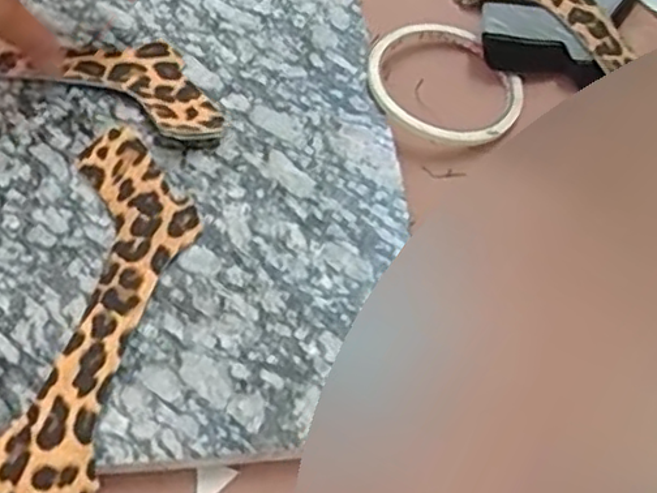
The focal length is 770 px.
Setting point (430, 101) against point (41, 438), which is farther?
point (430, 101)

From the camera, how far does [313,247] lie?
14.96 inches

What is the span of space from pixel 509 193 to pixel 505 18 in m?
0.110

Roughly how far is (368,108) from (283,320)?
5.29 inches

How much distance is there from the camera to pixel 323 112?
423 millimetres

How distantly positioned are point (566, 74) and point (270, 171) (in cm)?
19.1

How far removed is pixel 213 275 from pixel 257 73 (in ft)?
0.428

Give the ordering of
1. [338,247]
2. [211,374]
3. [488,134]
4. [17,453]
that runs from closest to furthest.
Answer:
[17,453] < [211,374] < [338,247] < [488,134]

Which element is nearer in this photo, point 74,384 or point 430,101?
point 74,384

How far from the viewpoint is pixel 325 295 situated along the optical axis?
368 millimetres

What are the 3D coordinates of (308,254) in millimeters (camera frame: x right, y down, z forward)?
(-10, 4, 377)

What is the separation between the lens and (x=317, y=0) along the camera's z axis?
1.526 ft

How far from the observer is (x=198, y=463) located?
337mm

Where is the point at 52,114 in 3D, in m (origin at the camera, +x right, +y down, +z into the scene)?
(-0.151, -0.073, 0.412)

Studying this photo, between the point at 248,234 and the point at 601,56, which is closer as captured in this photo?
the point at 248,234

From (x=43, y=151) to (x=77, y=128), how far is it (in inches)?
0.87

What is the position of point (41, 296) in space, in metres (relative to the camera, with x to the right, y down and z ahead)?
(-0.135, 0.023, 0.358)

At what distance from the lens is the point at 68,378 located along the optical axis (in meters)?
0.334

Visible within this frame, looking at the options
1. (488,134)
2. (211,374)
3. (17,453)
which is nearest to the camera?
(17,453)

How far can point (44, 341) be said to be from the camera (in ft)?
1.144

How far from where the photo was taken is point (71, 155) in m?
0.398

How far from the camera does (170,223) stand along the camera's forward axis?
37.6 centimetres

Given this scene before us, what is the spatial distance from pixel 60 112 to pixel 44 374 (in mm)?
150
